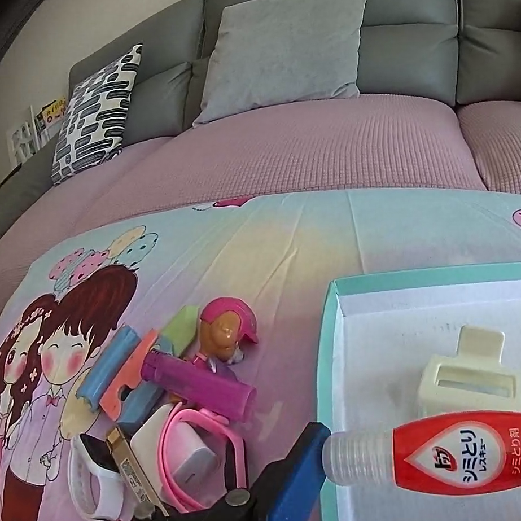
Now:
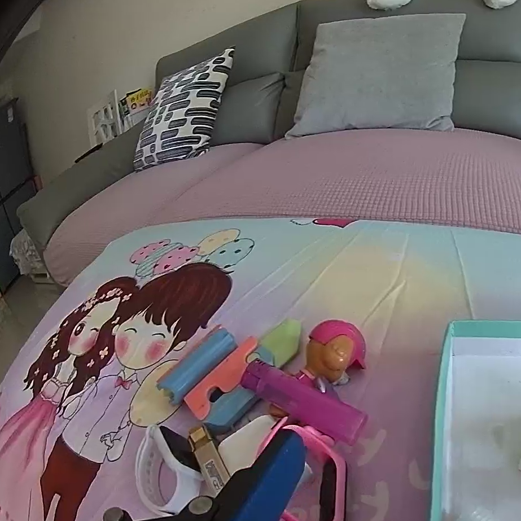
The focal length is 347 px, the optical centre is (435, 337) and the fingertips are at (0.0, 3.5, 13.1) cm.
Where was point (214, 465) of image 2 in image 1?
[129, 463]
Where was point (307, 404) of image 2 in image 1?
[200, 386]
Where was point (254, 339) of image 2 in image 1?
[155, 331]
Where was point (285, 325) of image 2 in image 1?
[183, 313]
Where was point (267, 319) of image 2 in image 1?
[170, 309]
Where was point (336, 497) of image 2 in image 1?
[236, 478]
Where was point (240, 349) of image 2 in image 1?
[143, 343]
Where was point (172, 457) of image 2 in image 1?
[93, 463]
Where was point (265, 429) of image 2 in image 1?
[163, 418]
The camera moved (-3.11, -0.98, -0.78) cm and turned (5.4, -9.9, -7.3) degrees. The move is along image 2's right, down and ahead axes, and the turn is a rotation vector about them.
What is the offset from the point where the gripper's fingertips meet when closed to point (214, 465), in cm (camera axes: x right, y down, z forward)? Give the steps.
In image 1: (129, 463)
Lens distortion: large, but it has little effect on this depth
Corrected for the turn = (129, 463) rotated by (-5.4, 9.9, 7.3) degrees = (201, 449)
Shift in y = 449 - 465 = -16 px
Pixels from centre = 449 - 337 = 112 px
Depth = (focal length * move down - pixels from centre * move ahead) / shift = (347 * (-0.98) - 112 * (-0.78)) / (-16) = (-340.06 - (-87.36)) / (-16) = -252.7 / (-16) = 15.8 cm
Right of the camera ~ -12.5 cm
Down from the camera ~ 7.3 cm
Offset = (right, down, depth) - fingertips = (-12.5, 7.3, 15.8) - (0.0, 3.5, 13.1) = (-12.5, 3.8, 2.7) cm
Would closing now pinch that exact spot? no
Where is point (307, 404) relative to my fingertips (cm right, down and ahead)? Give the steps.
In image 1: (200, 386)
Lens distortion: too large to triangulate
Depth ~ 17.5 cm
Right of the camera ~ -6.9 cm
Down from the camera ~ 3.6 cm
Offset = (right, down, depth) - fingertips = (-6.9, 3.6, 17.5) - (0.0, 3.5, 13.1) = (-6.9, 0.1, 4.4) cm
Would closing now pinch that exact spot? no
